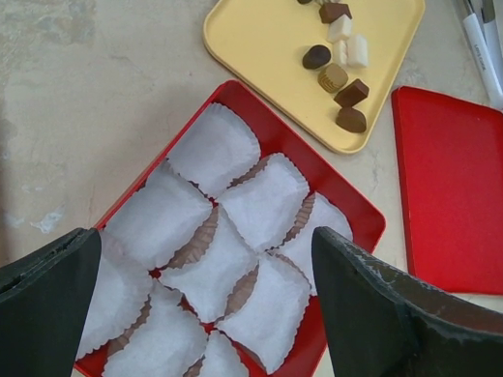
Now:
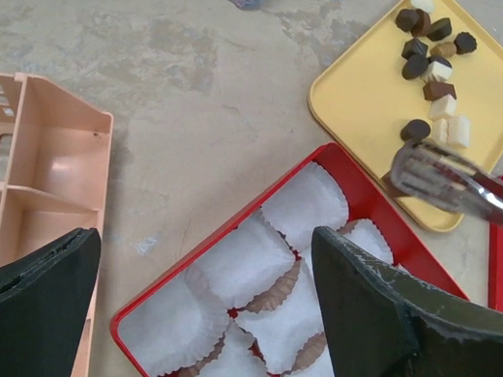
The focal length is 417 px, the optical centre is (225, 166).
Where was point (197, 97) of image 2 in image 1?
[80, 50]
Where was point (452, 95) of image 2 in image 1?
[347, 15]
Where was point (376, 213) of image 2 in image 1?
[286, 145]
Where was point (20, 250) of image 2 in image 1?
out of view
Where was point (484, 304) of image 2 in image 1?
[397, 214]
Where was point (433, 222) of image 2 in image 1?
[343, 145]
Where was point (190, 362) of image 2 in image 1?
[118, 333]
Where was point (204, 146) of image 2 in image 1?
[97, 104]
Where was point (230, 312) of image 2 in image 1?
[152, 273]
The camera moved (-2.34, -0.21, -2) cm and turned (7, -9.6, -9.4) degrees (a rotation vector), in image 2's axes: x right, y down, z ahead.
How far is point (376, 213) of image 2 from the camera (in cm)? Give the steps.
In image 1: (286, 145)
Lens distortion: small
Without the rotation = (286, 145) rotated by (-7, 9.6, 9.4) degrees = (358, 213)
Parallax in x = 358 - 376 = -18 px
Pixels from centre = 358 - 225 = 133 px
Depth = (focal length · move right - pixels from centre · move ahead) / parallax = (417 · (-2.34) - 133 · (-2)) / (-18) = (-975.78 - (-266)) / (-18) = -709.78 / (-18) = 39.4 cm
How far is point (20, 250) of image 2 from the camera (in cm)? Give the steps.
In image 1: out of view, so can't triangulate
Estimated depth ≈ 31.0 cm
